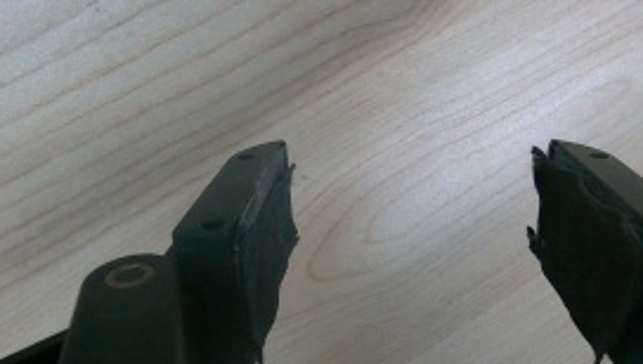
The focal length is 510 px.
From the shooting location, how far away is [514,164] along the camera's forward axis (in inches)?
6.57

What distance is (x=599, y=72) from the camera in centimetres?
16.3

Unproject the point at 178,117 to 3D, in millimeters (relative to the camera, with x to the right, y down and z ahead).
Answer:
(-41, -19, 155)

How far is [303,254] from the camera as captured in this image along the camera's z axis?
0.545 feet

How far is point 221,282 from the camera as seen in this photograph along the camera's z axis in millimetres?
79

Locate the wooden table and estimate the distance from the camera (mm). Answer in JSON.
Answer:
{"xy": [412, 53], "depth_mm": 158}

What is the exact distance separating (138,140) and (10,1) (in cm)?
4.7

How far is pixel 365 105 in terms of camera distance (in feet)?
0.52

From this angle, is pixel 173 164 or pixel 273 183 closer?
pixel 273 183

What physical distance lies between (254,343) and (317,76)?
0.09 meters

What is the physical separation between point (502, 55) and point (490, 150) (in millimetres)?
31

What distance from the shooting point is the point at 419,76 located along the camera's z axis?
15.9 cm

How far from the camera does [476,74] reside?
16.0cm

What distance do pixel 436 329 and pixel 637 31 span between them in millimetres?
123

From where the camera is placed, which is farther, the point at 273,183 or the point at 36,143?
the point at 36,143

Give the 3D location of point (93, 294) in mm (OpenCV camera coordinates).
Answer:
(-31, 16, 74)

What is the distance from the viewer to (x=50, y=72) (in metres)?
0.15
